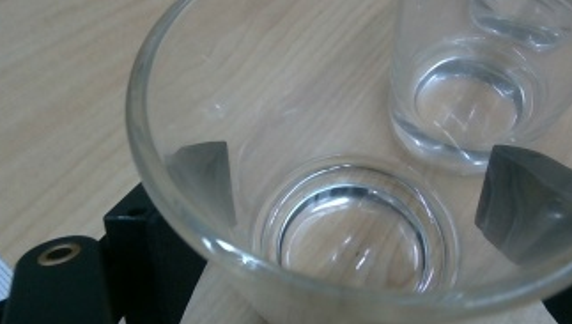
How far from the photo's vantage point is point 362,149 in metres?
0.142

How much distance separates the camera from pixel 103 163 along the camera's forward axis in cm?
16.0

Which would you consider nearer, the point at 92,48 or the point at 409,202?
the point at 409,202

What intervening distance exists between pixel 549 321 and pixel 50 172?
18.5 cm

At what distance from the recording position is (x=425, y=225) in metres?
0.113

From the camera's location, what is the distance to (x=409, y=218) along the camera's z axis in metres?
0.116

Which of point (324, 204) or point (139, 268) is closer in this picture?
point (139, 268)

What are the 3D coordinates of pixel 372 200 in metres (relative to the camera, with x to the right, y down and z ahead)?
(0.028, 0.013, 0.123)

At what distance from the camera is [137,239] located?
0.235ft

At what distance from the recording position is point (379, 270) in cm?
10.3

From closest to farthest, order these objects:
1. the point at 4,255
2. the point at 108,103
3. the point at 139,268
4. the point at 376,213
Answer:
1. the point at 139,268
2. the point at 376,213
3. the point at 4,255
4. the point at 108,103

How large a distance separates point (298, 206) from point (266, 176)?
1.7 centimetres

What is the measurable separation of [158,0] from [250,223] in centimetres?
15.9

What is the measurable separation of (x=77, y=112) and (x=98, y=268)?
0.133m

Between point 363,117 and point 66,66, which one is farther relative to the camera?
point 66,66

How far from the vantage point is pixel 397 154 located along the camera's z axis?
13.8 cm

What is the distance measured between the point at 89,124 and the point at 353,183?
0.387 ft

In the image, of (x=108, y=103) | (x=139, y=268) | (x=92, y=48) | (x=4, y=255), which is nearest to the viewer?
(x=139, y=268)

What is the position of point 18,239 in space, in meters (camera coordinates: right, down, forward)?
(-0.094, 0.028, 0.145)

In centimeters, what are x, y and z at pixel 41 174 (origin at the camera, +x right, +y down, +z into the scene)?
(-9.6, 0.5, 16.1)

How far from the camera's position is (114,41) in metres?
0.203

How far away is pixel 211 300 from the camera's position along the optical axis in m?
0.124
